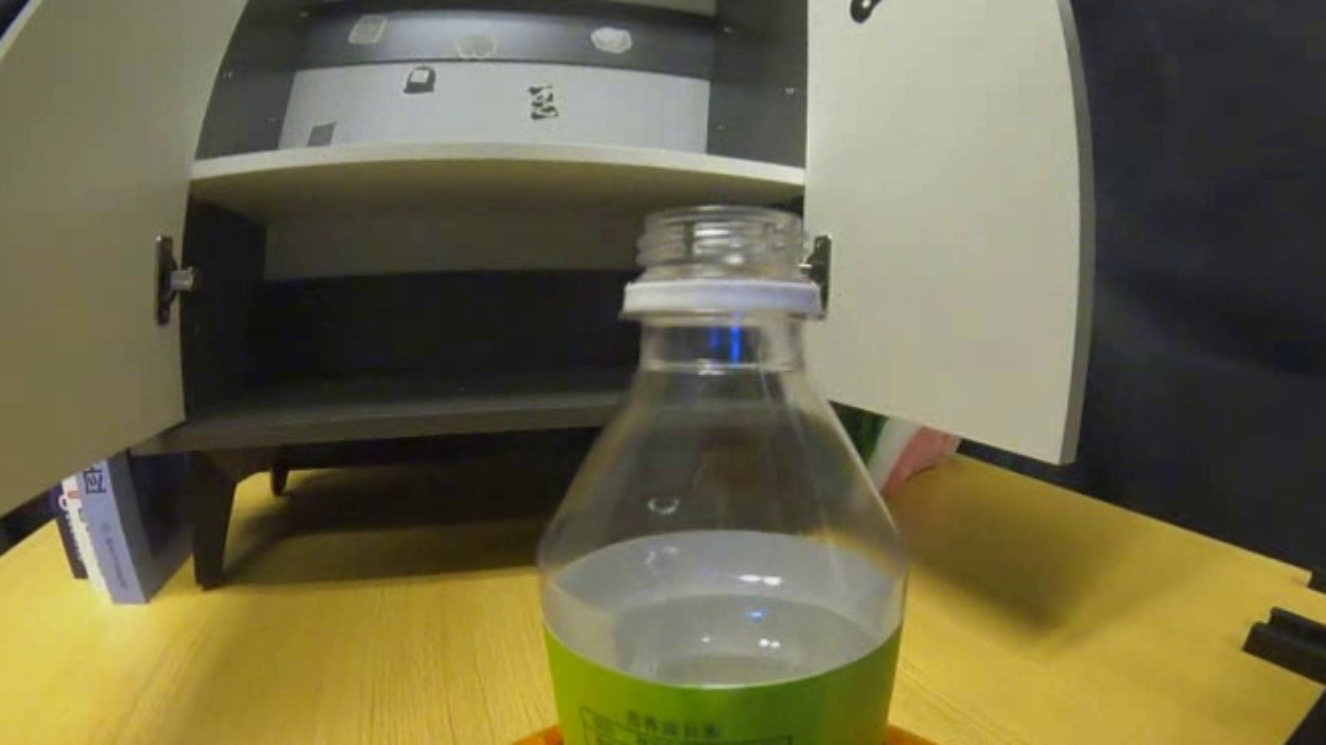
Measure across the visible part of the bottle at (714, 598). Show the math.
Actual size ≈ 5.7 cm
Endpoints: (546, 614), (905, 581)
Size in pixels = √((905 - 546)² + (614 - 581)²) = 361 px
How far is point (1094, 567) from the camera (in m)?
0.447
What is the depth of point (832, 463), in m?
0.100
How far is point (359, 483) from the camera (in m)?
0.581
